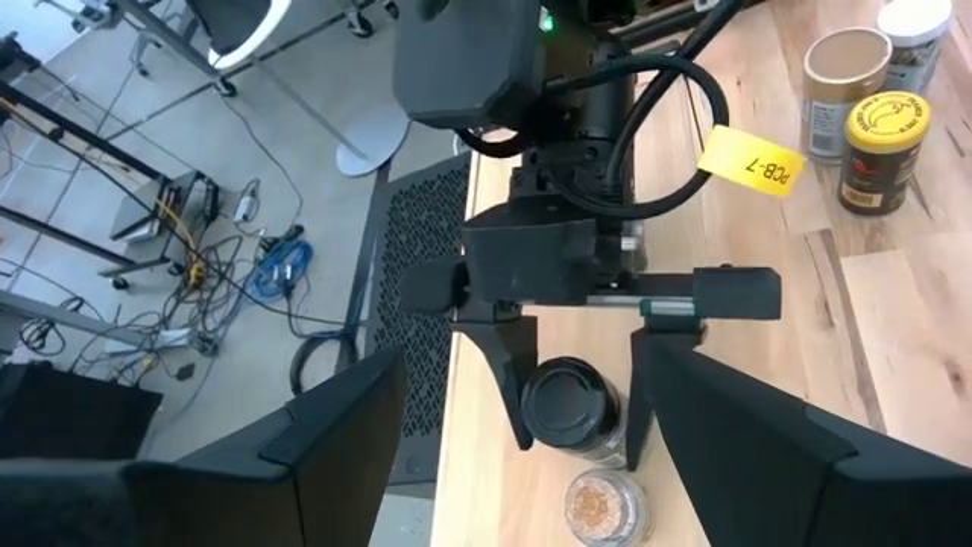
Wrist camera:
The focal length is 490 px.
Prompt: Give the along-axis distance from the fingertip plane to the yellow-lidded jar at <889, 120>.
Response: Still 11.0in.

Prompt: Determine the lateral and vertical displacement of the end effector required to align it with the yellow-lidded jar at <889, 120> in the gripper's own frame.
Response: The gripper should go 11.1in right and 1.7in up.

